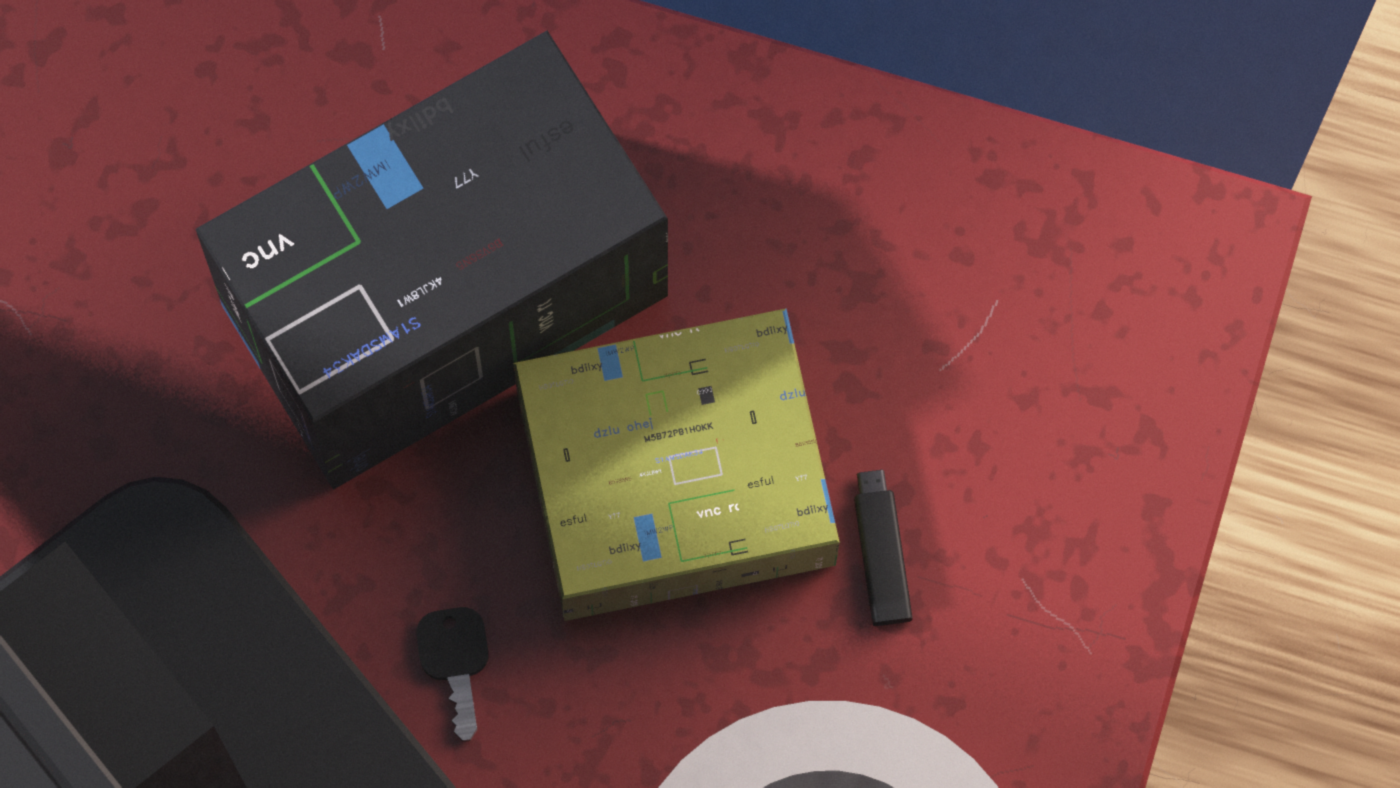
distance camera the plug seen at (882, 550)
Tell me briefly.
Looks like 4.0 ft.
Note to self: check how much farther the surface at (1160, 773) is from the camera than the box seen at (439, 258). Tell me briefly.
Roughly 2.3 ft farther from the camera.
Is the surface at (929, 452) farther from the camera than the surface at (120, 686), or is it the other way around? Tell me briefly.
That's the surface at (929, 452).
The surface at (403, 512) and the plug seen at (882, 550): distance? Tell me briefly.
Best guess: 0.5 ft.
Distance of the key seen at (454, 658) from the lens? Tell me briefly.
Close to 4.0 ft.
How much distance separates the camera from the surface at (1234, 246)? Tell me briefly.
Estimated at 4.1 ft.
How long would a straight line from the box seen at (439, 258) to the key seen at (454, 658) be? Tell me briefly.
Around 0.4 ft, point to point.
